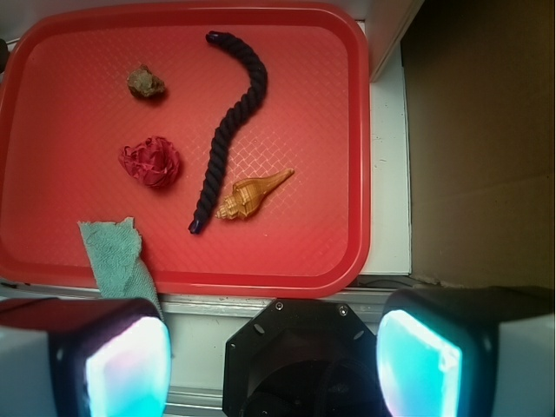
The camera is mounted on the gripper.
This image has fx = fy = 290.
Find a red cloth ball and give the pixel. (151, 162)
Check whether the camera can see a brown rock. Yes
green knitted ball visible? No
Distance of the cardboard wall from the lens? 18.3 centimeters
Guess how far the light teal towel is from the lens. 27.6 centimeters
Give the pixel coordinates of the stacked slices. No stacked slices in view, so I can't say.
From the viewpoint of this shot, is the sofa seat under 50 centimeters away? I can't see the sofa seat here.
